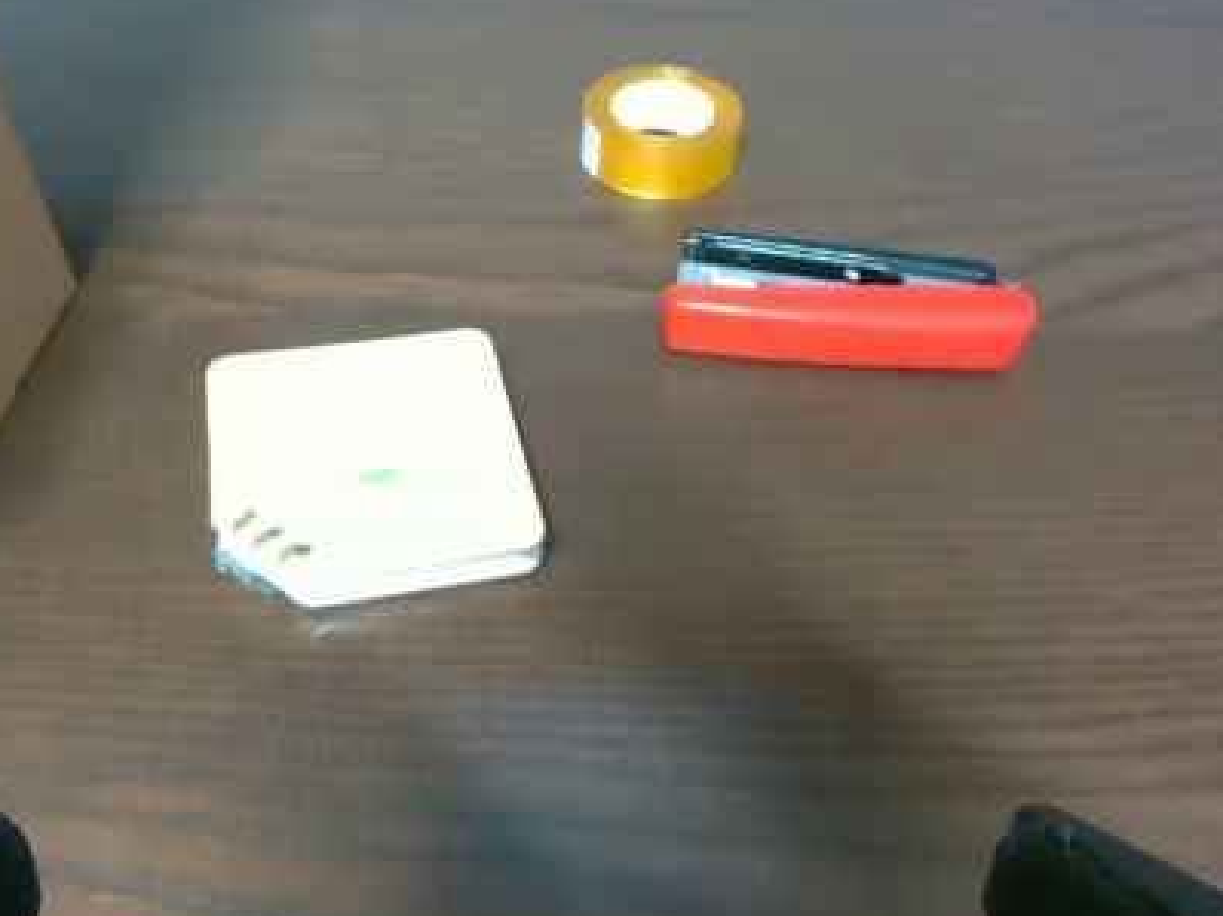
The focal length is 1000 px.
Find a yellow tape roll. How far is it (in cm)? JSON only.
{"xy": [660, 111], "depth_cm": 35.0}
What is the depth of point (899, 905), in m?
0.200
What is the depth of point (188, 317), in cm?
30.6
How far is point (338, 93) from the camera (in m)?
0.385
